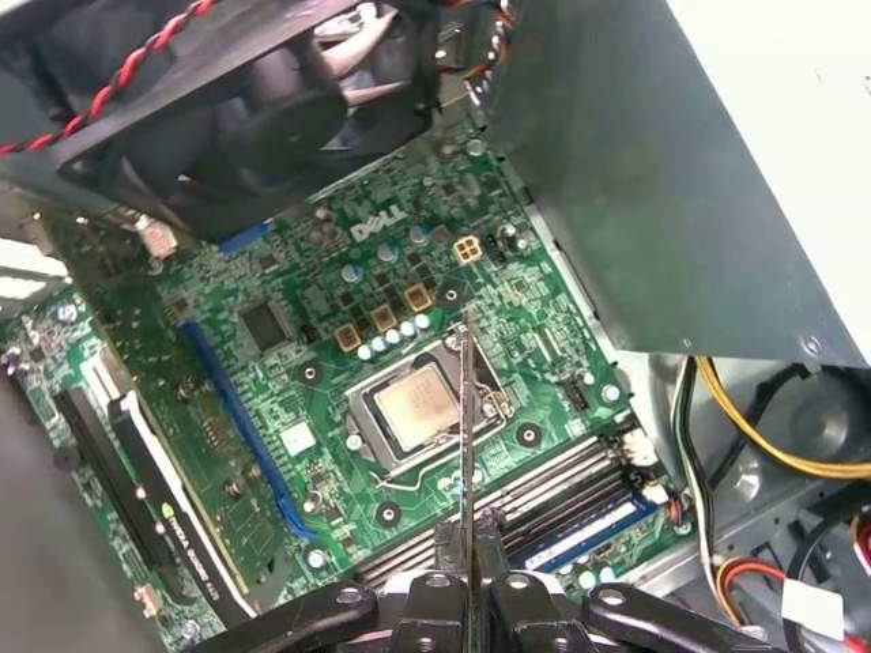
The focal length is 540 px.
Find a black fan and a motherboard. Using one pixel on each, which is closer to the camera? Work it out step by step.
Black fan: pixel (237, 123), depth ≈ 13.9 cm
Motherboard: pixel (247, 400), depth ≈ 25.0 cm
Compare the depths: 13.9 < 25.0
Closer: black fan
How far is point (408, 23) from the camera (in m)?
0.145
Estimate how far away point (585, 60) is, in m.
0.156
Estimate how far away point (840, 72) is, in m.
0.113
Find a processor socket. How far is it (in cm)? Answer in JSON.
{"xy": [403, 411], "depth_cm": 24.6}
